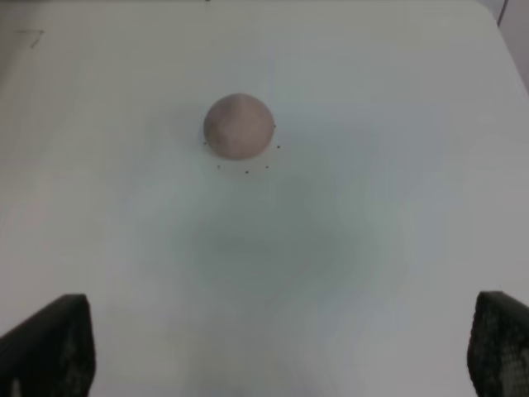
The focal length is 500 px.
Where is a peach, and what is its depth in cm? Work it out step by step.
Position in the image: (237, 125)
Edge pixels: (203, 126), (274, 126)
Span in pixels = 274 - 203 = 71 px
Physical span ≈ 7.1 cm
Depth = focal length · physical span / span in pixels = 500 · 7.1 / 71 = 50.0 cm
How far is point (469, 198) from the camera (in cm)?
47.8
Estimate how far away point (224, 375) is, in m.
0.368
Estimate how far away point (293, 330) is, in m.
0.391
